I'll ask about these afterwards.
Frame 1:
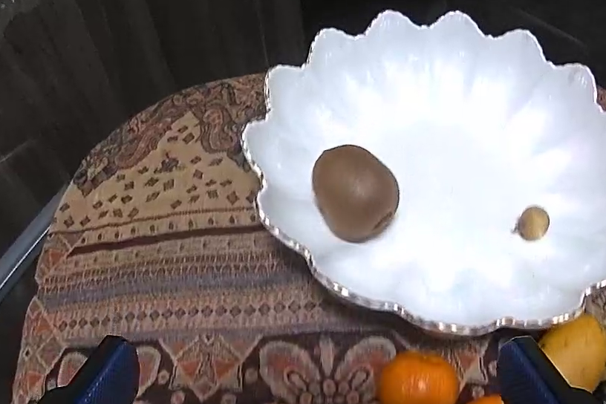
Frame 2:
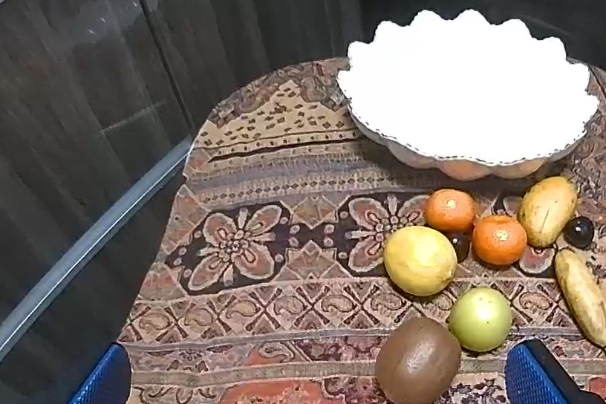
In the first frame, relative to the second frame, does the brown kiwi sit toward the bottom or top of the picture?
top
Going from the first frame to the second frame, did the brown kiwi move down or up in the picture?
down
